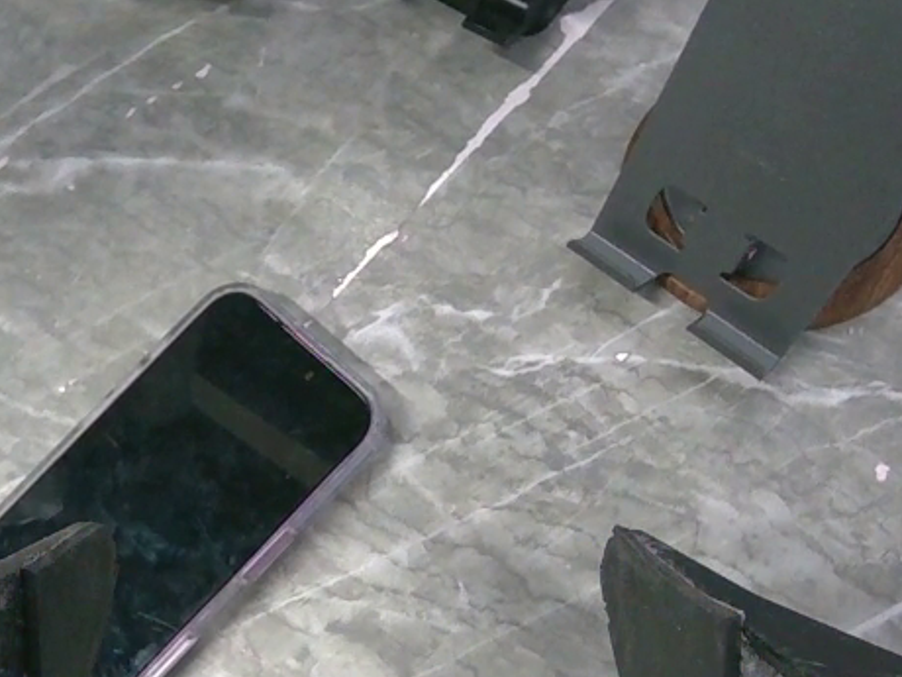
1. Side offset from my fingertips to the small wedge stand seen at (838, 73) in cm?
right: 11
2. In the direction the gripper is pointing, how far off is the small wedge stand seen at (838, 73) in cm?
12
